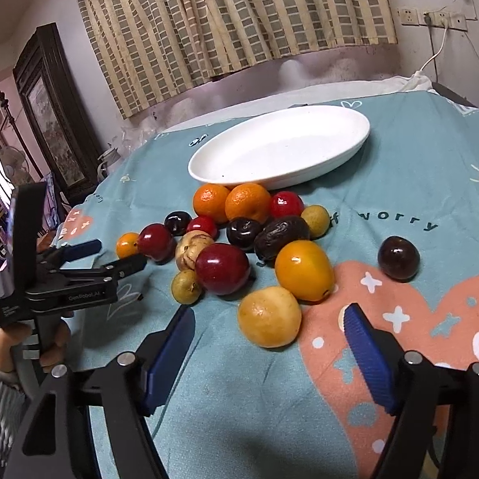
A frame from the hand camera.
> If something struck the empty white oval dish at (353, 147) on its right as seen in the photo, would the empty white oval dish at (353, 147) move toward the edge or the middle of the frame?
The middle.
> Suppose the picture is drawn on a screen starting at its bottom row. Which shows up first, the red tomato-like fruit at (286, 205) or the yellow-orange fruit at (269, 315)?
The yellow-orange fruit.
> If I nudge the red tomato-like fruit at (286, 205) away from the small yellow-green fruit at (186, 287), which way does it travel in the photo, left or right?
Right.
